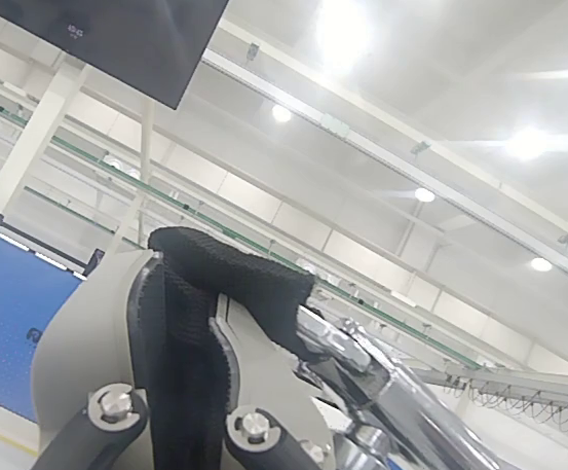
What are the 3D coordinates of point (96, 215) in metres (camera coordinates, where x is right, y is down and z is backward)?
(-2.233, -0.259, -5.716)

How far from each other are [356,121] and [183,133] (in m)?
1.939

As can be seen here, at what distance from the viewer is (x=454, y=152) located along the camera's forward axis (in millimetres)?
5203

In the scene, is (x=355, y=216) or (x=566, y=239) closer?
(x=566, y=239)

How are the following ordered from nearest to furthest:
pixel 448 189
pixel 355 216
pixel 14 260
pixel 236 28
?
1. pixel 14 260
2. pixel 236 28
3. pixel 448 189
4. pixel 355 216

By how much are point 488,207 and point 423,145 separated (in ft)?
3.435

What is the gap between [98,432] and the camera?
0.076 meters

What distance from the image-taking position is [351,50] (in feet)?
15.700

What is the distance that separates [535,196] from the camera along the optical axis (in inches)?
213.22

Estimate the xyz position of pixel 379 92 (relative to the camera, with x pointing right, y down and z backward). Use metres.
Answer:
(0.861, -1.306, -5.000)

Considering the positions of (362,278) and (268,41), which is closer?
(268,41)

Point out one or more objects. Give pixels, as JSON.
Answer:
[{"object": "lock", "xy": [405, 409]}]

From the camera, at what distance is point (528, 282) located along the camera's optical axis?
20.924 ft

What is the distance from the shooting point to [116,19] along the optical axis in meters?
3.450

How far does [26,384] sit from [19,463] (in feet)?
1.986

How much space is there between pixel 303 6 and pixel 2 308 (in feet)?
11.561

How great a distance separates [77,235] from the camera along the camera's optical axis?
550.8 centimetres

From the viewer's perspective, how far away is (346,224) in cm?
615.0
